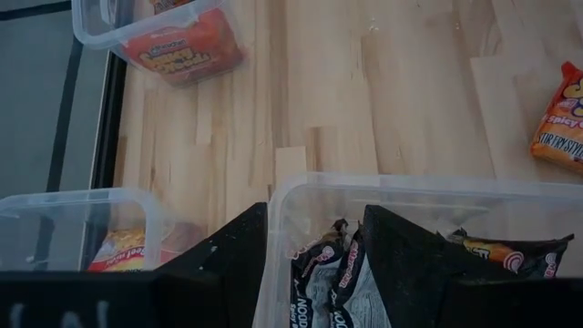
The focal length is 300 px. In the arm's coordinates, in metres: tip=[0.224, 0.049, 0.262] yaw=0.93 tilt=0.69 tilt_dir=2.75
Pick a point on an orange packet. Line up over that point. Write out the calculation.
Orange packet: at (557, 141)
Going straight down, the gripper lands at: (342, 245)
Error right in the picture ≈ 0.242 m
Error up in the picture ≈ 0.112 m
Picture right, in the arm's axes = (cos(yaw), sin(yaw)) = (cos(0.93), sin(0.93)) = (0.598, 0.802)
Picture up, in the arm's axes = (-sin(yaw), cos(yaw)) = (-0.802, 0.598)
Move = error right * picture right + error up * picture up = 0.242 * (0.598, 0.802) + 0.112 * (-0.802, 0.598) = (0.055, 0.261) m
New position = tip + move = (0.224, 0.049) + (0.055, 0.261) = (0.279, 0.310) m
Length of the move = sqrt(0.055^2 + 0.261^2) = 0.267 m
Already lined up (within 0.02 m)? 0.267 >= 0.02, so no
